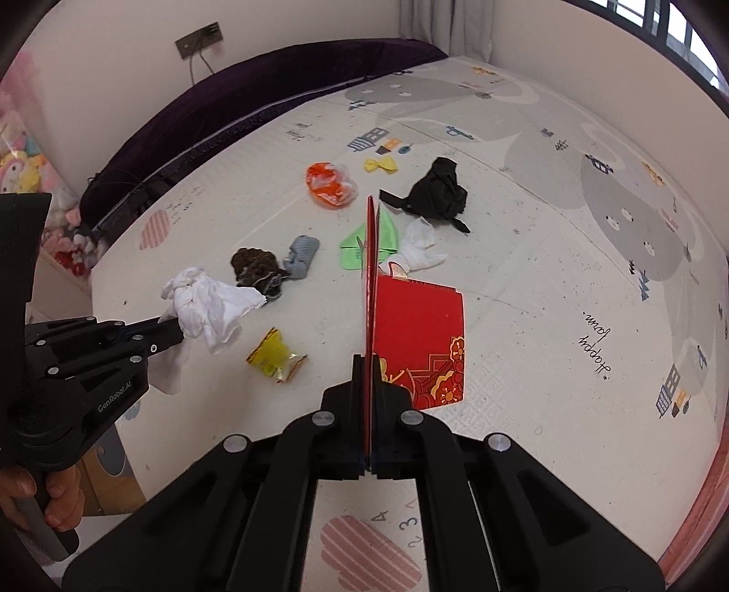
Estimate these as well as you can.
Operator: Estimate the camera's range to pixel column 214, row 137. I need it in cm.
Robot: 66.2cm.
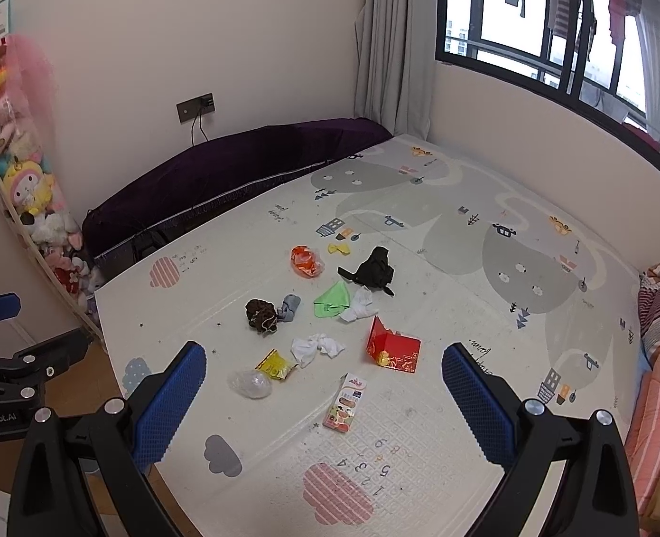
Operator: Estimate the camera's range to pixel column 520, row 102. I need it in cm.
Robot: 99.2cm.
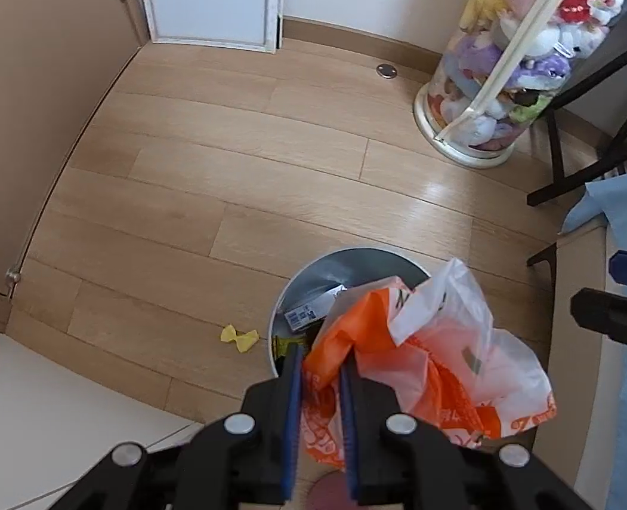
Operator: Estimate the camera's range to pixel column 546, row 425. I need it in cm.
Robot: 48.6cm.
